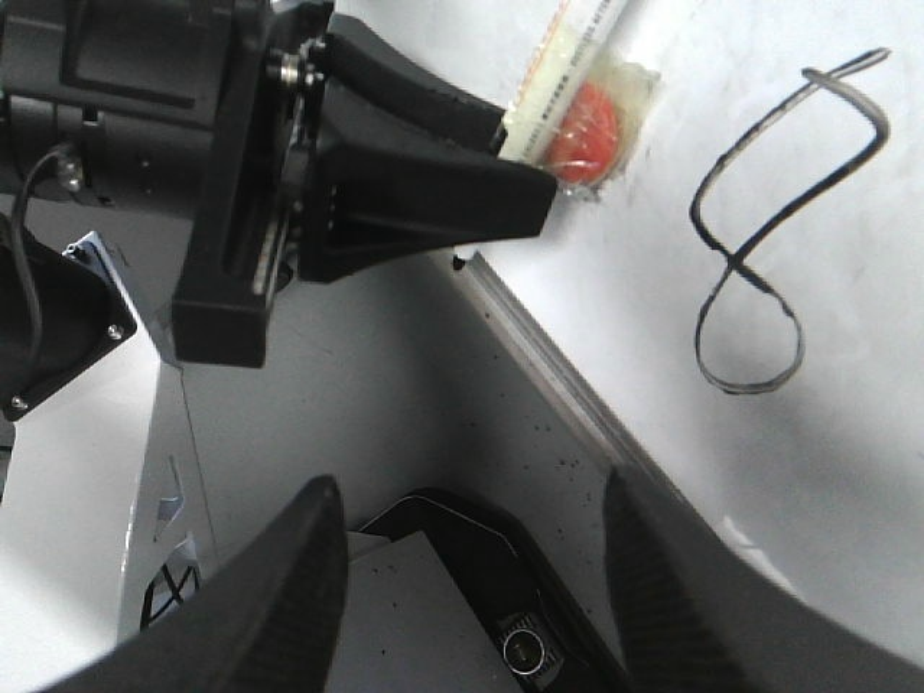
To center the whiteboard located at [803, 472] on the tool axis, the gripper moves 9.0 centimetres to the right and 3.2 centimetres down.
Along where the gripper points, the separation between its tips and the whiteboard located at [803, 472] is 6.6 centimetres.
